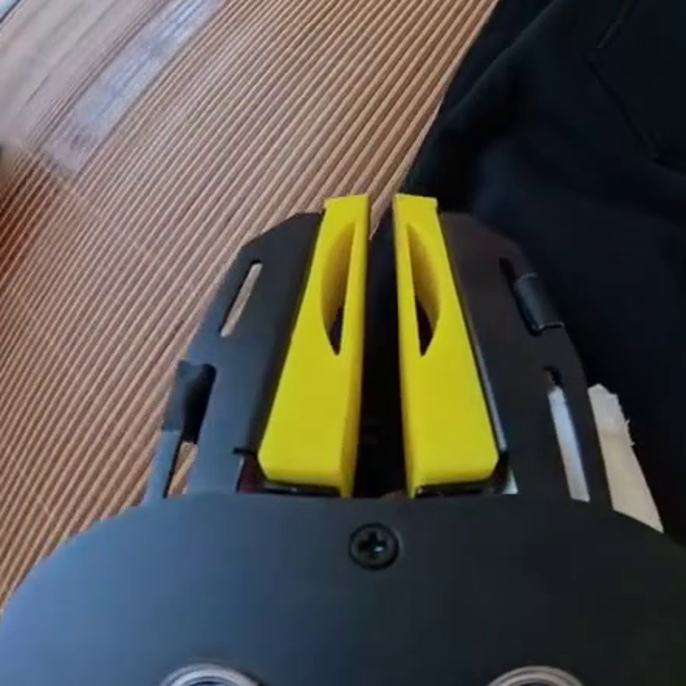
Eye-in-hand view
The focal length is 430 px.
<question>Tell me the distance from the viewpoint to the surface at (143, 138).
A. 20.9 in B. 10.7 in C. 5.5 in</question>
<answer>B</answer>
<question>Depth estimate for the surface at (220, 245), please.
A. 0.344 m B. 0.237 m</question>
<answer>B</answer>
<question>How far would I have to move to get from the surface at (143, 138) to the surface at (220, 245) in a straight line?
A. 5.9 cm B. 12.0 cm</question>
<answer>B</answer>
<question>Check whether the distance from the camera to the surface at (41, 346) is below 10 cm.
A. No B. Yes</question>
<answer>A</answer>
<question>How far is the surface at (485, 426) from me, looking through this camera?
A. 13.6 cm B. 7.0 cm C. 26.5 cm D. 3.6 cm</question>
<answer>B</answer>
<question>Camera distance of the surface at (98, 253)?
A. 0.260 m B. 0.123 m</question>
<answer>A</answer>
